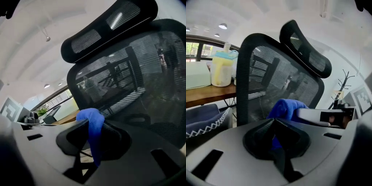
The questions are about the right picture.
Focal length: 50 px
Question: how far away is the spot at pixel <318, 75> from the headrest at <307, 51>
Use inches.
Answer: 5.9 in

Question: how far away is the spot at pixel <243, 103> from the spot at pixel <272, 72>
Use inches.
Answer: 5.6 in

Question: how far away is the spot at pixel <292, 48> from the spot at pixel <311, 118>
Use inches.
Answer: 9.2 in

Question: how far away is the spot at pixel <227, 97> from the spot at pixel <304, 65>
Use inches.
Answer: 15.4 in

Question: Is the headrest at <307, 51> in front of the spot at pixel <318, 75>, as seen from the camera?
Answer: yes

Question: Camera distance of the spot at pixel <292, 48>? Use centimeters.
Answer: 17.1 cm

